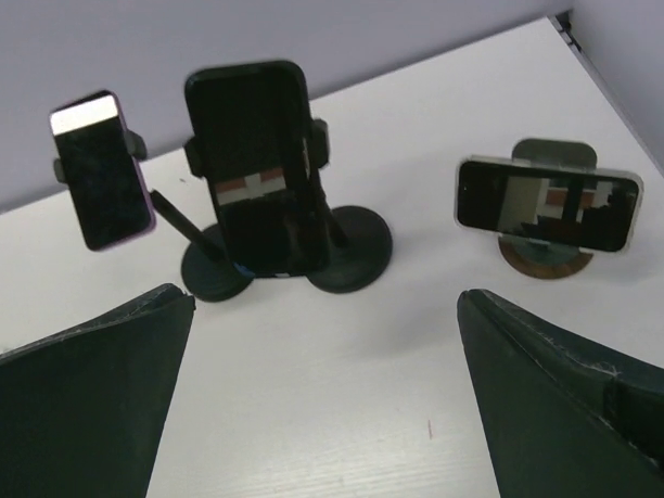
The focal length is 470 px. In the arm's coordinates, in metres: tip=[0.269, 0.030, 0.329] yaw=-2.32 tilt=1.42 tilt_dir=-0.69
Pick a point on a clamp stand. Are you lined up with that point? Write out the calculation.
Clamp stand: at (543, 259)
Spot straight below the gripper: (439, 435)
Offset right in the picture ~ 0.121 m
Offset up in the picture ~ 0.159 m
Picture right, in the arm's axes = (cos(yaw), sin(yaw)) = (cos(-2.32), sin(-2.32)) = (-0.681, -0.732)
Picture up, in the arm's axes = (-sin(yaw), cos(yaw)) = (0.732, -0.681)
Move = offset right * picture right + offset up * picture up = 0.121 * (-0.681, -0.732) + 0.159 * (0.732, -0.681) = (0.034, -0.197) m
Goal = tip + move = (0.269, 0.030) + (0.034, -0.197) = (0.303, -0.167) m
Distance to move = sqrt(0.034**2 + (-0.197)**2) = 0.200 m
Lined up (within 0.02 m)? 0.200 >= 0.02, so no
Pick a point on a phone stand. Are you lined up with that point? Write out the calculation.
Phone stand: at (358, 227)
Spot straight below the gripper: (439, 435)
Offset right in the picture ~ -0.067 m
Offset up in the picture ~ 0.226 m
Picture right, in the arm's axes = (cos(yaw), sin(yaw)) = (cos(-2.32), sin(-2.32)) = (-0.681, -0.732)
Picture up, in the arm's axes = (-sin(yaw), cos(yaw)) = (0.732, -0.681)
Move = offset right * picture right + offset up * picture up = -0.067 * (-0.681, -0.732) + 0.226 * (0.732, -0.681) = (0.211, -0.105) m
Goal = tip + move = (0.269, 0.030) + (0.211, -0.105) = (0.480, -0.075) m
Distance to move = sqrt(0.211**2 + (-0.105)**2) = 0.236 m
Lined up (within 0.02 m)? 0.236 >= 0.02, so no
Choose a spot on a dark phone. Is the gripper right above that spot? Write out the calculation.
Dark phone: at (249, 97)
Spot straight below the gripper: (439, 435)
Offset right in the picture ~ -0.062 m
Offset up in the picture ~ 0.151 m
Picture right, in the arm's axes = (cos(yaw), sin(yaw)) = (cos(-2.32), sin(-2.32)) = (-0.681, -0.732)
Picture up, in the arm's axes = (-sin(yaw), cos(yaw)) = (0.732, -0.681)
Move = offset right * picture right + offset up * picture up = -0.062 * (-0.681, -0.732) + 0.151 * (0.732, -0.681) = (0.153, -0.057) m
Goal = tip + move = (0.269, 0.030) + (0.153, -0.057) = (0.422, -0.027) m
Distance to move = sqrt(0.153**2 + (-0.057)**2) = 0.163 m
Lined up (within 0.02 m)? 0.163 >= 0.02, so no
